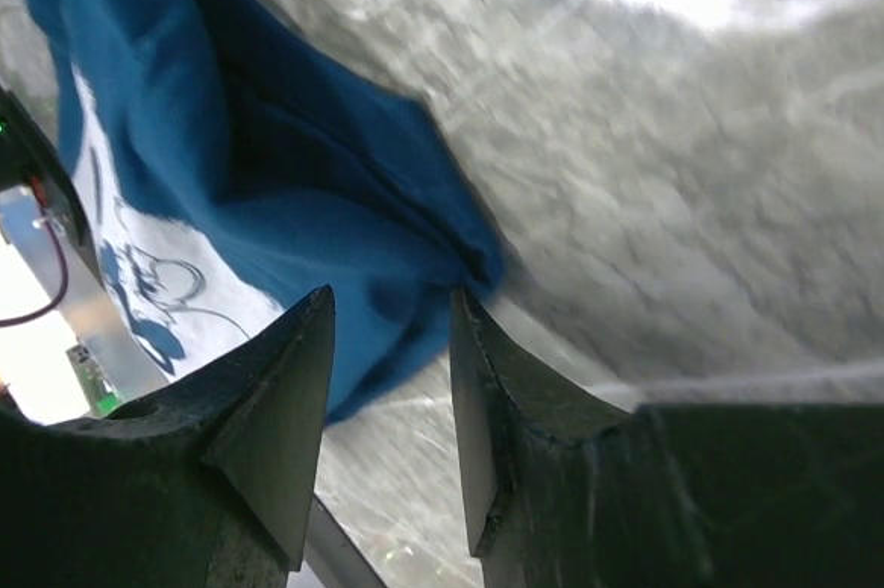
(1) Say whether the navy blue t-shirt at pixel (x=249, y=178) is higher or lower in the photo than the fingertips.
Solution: higher
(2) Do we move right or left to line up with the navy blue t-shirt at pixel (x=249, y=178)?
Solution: left
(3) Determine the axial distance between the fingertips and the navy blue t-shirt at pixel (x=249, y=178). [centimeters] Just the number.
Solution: 4.0
